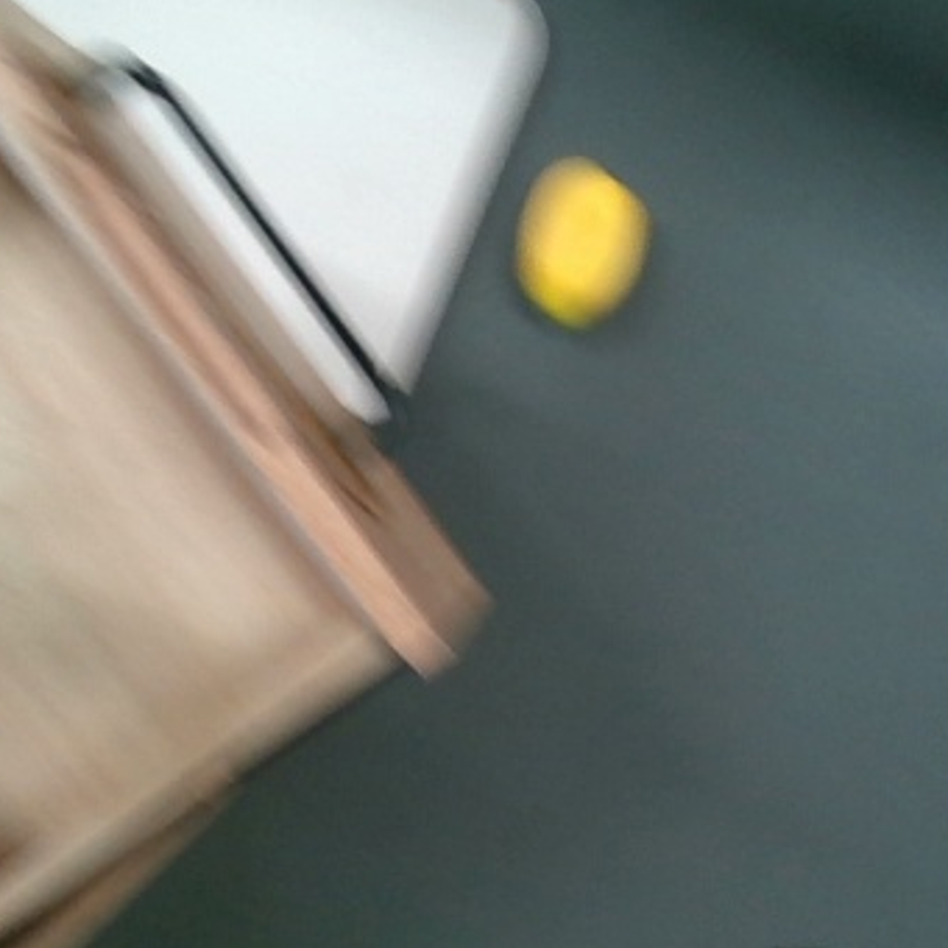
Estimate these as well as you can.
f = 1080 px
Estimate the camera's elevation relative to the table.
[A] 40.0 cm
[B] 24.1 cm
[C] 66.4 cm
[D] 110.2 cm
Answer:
[C] 66.4 cm
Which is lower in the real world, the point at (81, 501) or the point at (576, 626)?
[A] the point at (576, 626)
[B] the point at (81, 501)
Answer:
[A] the point at (576, 626)
